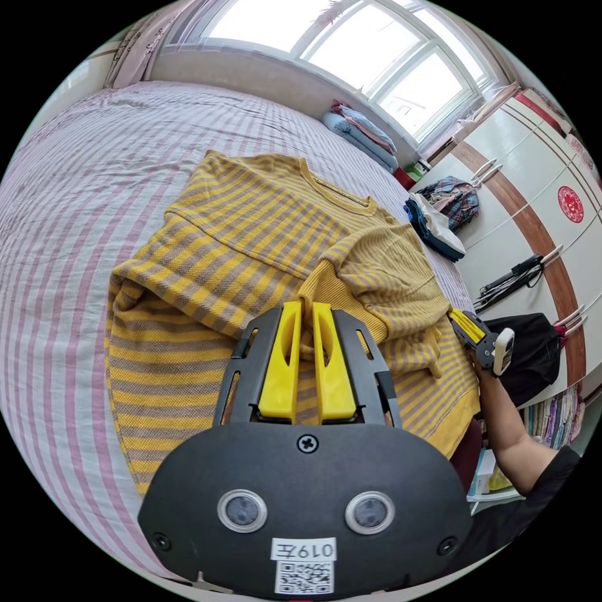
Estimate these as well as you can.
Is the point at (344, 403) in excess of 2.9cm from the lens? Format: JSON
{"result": true}

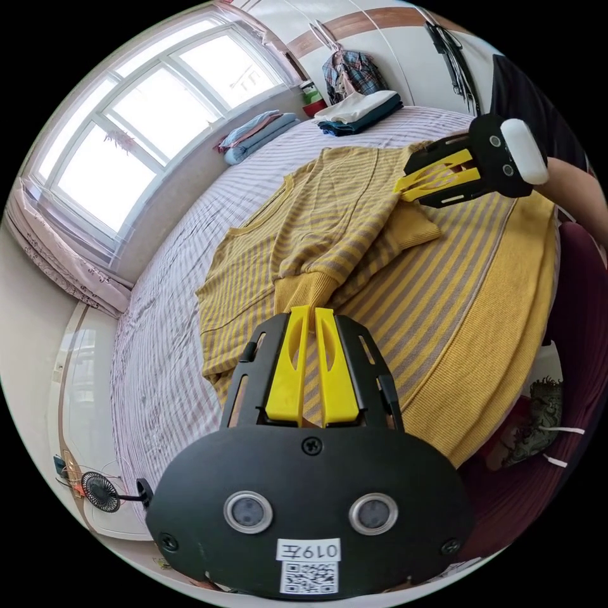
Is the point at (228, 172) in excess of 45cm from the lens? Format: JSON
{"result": true}

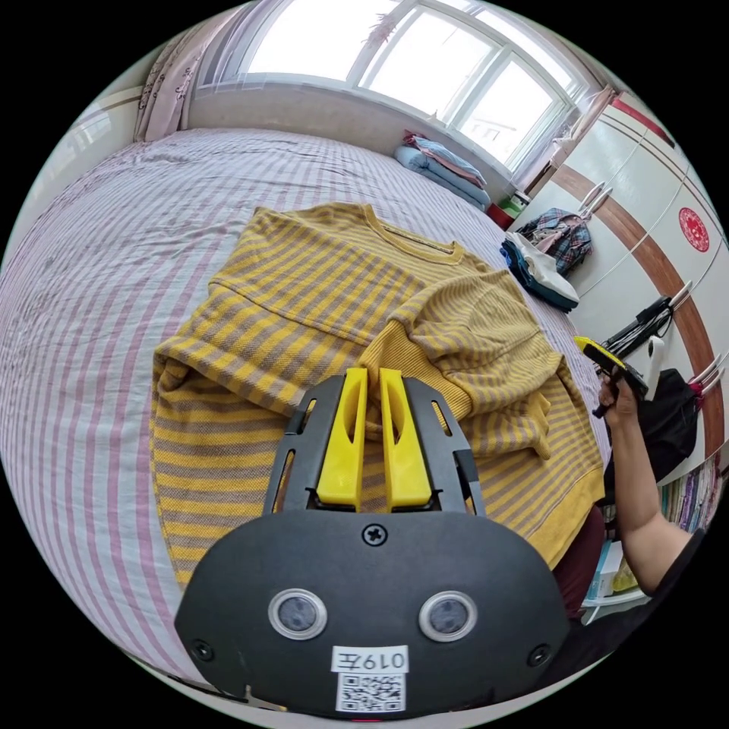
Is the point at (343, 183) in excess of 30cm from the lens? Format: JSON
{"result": true}

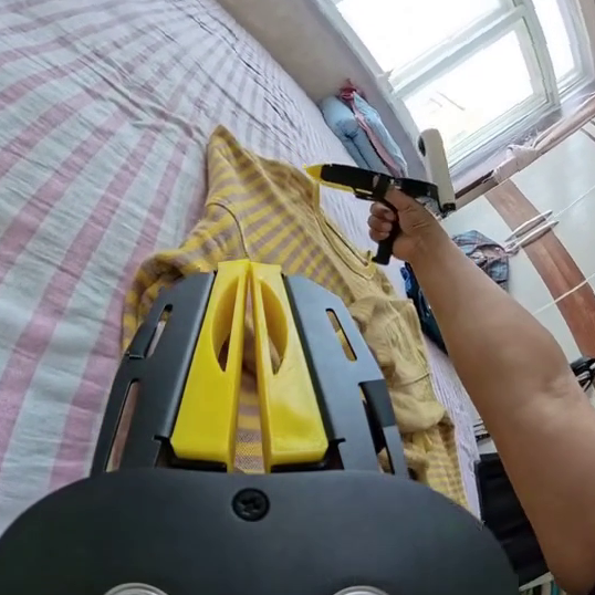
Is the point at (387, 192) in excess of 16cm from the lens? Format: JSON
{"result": true}

